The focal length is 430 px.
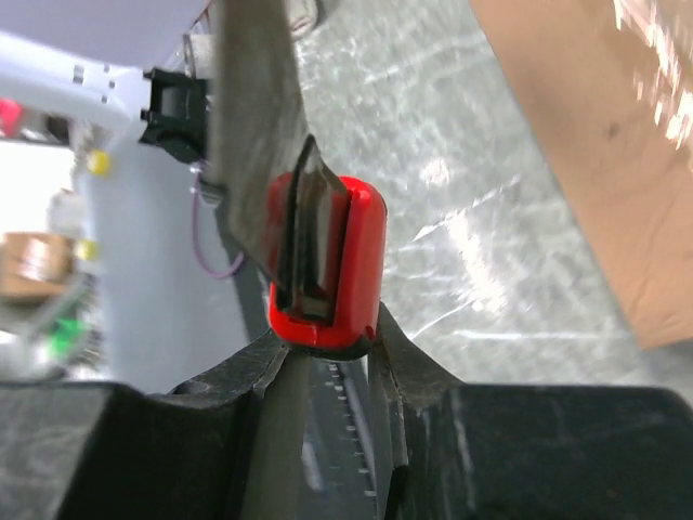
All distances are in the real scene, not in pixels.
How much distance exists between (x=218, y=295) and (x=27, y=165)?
1.613m

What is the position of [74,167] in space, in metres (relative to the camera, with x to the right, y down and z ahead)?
(-0.651, -0.210, 0.976)

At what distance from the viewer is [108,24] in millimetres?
673

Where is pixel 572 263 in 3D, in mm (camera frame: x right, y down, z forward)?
(170, 5, 331)

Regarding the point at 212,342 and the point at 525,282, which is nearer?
the point at 525,282

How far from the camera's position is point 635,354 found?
299 millimetres

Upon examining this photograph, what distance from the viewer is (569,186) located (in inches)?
9.58

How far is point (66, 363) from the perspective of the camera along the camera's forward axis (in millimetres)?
832

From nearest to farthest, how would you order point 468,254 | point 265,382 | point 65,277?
1. point 265,382
2. point 468,254
3. point 65,277

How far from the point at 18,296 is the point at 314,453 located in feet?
4.200

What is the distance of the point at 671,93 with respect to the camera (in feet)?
0.718

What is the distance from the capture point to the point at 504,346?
354mm

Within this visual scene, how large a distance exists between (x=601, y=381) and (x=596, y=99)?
20.0cm

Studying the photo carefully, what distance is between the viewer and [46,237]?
137.1 centimetres

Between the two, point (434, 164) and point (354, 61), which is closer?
point (434, 164)

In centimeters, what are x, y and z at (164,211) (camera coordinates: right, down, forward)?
(-31.7, -7.7, 70.4)

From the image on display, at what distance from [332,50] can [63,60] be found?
28.7 cm

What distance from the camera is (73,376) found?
84.4 centimetres

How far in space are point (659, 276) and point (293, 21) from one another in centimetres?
51.3

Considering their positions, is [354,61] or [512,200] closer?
[512,200]

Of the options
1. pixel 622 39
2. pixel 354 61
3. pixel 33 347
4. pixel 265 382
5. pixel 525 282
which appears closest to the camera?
pixel 265 382

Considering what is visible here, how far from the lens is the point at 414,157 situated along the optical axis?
42.9 cm

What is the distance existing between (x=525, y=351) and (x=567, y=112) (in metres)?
0.188
